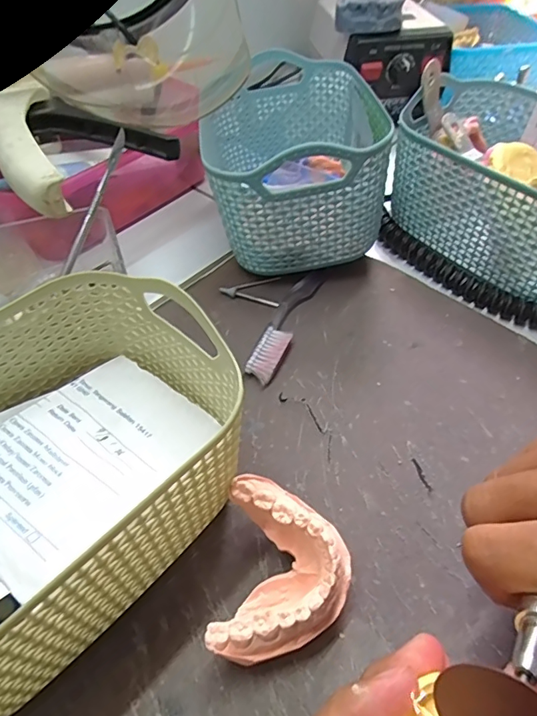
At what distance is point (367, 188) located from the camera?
0.287 m

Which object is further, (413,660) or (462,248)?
(462,248)

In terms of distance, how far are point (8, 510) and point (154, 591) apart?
0.072 m

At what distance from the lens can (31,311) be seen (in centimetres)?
21.9

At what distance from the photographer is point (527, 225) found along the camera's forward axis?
0.285m

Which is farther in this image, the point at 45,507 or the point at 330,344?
the point at 330,344

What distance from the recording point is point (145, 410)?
0.234m

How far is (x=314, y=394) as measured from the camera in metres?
0.280

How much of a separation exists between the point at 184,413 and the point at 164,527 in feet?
0.222

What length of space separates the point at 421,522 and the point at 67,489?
16.3cm

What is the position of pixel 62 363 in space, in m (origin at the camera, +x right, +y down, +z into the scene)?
(-0.105, 0.003, 0.245)

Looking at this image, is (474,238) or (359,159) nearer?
(359,159)

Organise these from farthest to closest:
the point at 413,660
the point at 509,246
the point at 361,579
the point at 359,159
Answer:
the point at 509,246 > the point at 359,159 > the point at 361,579 > the point at 413,660

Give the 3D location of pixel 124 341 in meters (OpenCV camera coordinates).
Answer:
(-0.076, -0.009, 0.252)

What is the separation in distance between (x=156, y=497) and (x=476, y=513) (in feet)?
0.365

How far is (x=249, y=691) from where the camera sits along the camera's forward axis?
191 mm

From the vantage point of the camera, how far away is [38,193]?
26.5 centimetres

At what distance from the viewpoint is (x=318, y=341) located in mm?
307

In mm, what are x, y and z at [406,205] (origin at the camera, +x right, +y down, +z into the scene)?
(101, -112, 352)

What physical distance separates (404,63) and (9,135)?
0.340 meters

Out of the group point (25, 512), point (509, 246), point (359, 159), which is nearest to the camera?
point (25, 512)

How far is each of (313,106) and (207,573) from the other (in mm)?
361

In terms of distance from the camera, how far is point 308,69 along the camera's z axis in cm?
38.2
